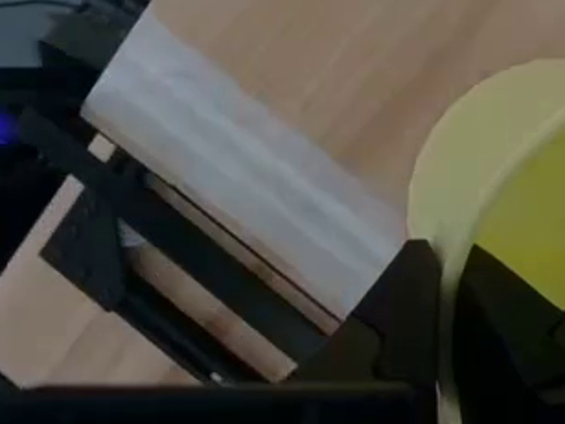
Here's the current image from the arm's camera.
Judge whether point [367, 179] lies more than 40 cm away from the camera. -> No.
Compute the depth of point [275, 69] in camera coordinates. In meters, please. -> 0.222
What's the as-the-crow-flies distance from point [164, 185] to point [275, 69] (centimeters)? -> 7.1
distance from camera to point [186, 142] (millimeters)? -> 240
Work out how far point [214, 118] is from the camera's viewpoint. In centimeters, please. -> 23.4
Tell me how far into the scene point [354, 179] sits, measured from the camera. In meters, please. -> 0.221
